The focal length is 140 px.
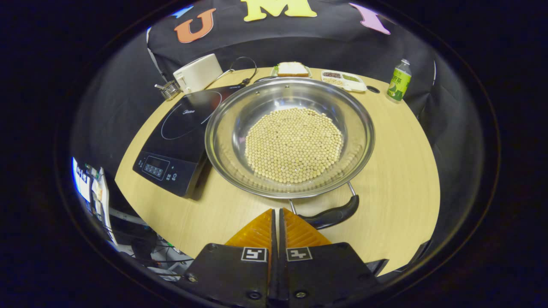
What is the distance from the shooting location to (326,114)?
0.865 feet

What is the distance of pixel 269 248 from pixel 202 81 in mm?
657

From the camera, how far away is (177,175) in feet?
0.63

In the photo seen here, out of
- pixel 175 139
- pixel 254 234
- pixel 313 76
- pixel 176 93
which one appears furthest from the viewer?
pixel 176 93

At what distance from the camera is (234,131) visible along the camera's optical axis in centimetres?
25.7

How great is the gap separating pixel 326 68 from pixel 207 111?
0.65 m

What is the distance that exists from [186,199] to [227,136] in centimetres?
16.8

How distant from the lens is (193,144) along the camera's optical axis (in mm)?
230

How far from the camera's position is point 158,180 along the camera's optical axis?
188mm

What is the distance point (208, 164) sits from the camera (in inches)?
10.28

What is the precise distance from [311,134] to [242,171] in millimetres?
145

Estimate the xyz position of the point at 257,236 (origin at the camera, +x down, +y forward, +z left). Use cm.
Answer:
(7.0, 8.9, 1.4)

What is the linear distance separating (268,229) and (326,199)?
0.13 metres

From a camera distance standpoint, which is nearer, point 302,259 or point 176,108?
point 302,259

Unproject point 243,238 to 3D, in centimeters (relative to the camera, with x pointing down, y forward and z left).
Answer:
(7.0, 8.5, 2.4)

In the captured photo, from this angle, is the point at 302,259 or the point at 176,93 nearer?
the point at 302,259

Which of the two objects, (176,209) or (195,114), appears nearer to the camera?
(176,209)

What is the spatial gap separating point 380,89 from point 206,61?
2.476 ft

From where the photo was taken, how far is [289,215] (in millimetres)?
123

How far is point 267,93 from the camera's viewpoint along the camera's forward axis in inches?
10.88

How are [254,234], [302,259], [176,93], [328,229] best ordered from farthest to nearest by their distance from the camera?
[176,93], [328,229], [254,234], [302,259]

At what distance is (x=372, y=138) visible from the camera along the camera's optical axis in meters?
0.17

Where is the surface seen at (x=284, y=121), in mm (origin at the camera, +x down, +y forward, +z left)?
(-82, 272, -19)
